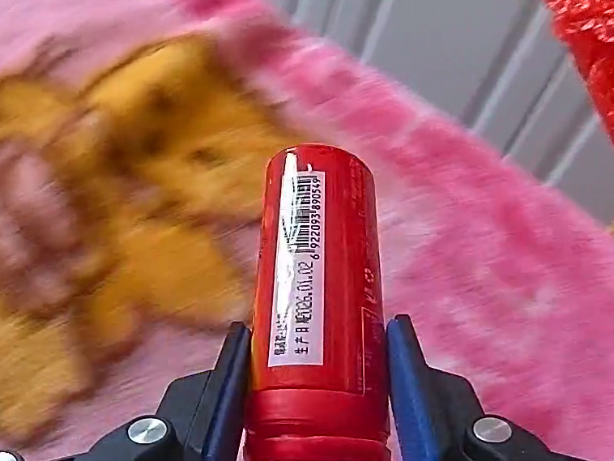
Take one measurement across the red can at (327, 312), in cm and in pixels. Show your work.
True size: about 3.1 cm
Opposite edges: (253, 315), (383, 310)
Size in pixels = sqrt((383 - 253)^2 + (315 - 310)^2) = 130 px
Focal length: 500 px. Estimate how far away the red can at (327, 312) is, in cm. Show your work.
Distance from the camera = focal length * true size / size in pixels = 500 * 3.1 / 130 = 11.9 cm
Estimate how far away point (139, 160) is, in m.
0.221
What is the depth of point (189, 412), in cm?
8.7
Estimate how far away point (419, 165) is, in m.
0.274
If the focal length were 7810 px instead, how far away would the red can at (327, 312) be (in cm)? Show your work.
Distance from the camera = focal length * true size / size in pixels = 7810 * 3.1 / 130 = 186.2 cm
